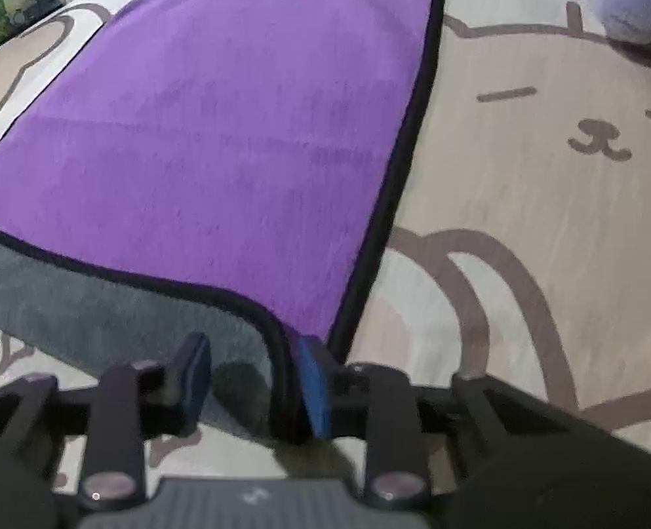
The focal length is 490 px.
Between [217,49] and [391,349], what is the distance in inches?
9.26

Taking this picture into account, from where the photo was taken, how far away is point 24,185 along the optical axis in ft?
0.871

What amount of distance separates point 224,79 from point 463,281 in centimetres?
19.1

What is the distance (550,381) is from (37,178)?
0.988 feet

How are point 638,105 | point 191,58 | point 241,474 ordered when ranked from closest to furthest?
point 241,474 → point 638,105 → point 191,58

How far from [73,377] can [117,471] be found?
16.4 cm

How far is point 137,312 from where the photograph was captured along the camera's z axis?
193 mm

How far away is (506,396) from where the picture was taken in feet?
0.280

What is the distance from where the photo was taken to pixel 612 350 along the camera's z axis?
0.166 meters

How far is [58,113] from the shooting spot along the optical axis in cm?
30.0

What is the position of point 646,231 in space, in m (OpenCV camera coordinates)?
(0.148, -0.012, 0.188)

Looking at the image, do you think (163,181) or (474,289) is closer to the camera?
(474,289)

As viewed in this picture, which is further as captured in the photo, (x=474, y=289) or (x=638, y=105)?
(x=638, y=105)

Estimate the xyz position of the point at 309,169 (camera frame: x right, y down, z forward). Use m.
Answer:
(-0.008, -0.046, 0.234)

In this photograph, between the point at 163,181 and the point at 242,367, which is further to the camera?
the point at 163,181

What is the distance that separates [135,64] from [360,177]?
205 mm

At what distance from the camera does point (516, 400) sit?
0.277 ft

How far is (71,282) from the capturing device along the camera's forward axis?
21.0 centimetres

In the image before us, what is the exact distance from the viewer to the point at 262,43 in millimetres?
297

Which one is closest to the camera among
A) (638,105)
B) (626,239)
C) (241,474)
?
(241,474)

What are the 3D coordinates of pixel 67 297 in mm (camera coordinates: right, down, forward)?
(-118, 17, 203)

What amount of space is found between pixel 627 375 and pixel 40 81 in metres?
0.454

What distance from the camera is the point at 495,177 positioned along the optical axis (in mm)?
217
